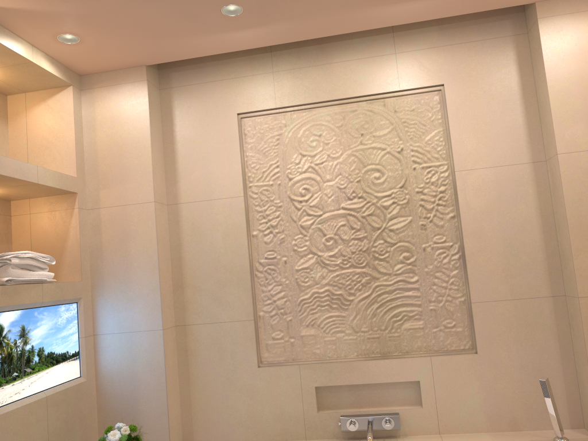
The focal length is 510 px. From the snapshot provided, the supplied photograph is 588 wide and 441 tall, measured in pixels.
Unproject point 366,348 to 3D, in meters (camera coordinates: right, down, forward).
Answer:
(0.36, 0.63, 2.52)

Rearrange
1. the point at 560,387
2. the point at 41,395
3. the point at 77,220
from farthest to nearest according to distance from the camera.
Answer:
1. the point at 77,220
2. the point at 560,387
3. the point at 41,395

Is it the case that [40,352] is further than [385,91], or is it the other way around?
[385,91]

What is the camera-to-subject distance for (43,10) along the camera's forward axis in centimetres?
205

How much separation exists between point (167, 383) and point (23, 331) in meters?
0.72

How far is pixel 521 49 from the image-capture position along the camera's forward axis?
249 cm

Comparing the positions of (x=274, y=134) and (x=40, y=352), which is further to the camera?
(x=274, y=134)

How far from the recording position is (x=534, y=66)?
2.46 metres

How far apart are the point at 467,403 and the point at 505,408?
167mm

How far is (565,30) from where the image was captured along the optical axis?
7.62 ft

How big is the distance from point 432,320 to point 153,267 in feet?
4.60

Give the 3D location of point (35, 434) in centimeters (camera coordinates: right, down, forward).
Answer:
(-106, 88, 208)

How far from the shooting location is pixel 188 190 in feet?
8.90

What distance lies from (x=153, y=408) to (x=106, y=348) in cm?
38

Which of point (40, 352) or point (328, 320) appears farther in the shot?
point (328, 320)

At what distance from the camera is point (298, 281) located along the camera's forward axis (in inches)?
102

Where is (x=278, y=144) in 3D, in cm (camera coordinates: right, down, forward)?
(-8, -40, 268)

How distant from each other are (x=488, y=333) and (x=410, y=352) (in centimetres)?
38

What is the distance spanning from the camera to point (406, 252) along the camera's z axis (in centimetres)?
253

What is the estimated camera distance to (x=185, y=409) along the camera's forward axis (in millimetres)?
2612

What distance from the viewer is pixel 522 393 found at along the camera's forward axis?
236 cm

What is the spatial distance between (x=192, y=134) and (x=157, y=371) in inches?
48.5

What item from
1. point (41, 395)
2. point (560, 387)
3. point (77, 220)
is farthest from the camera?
point (77, 220)
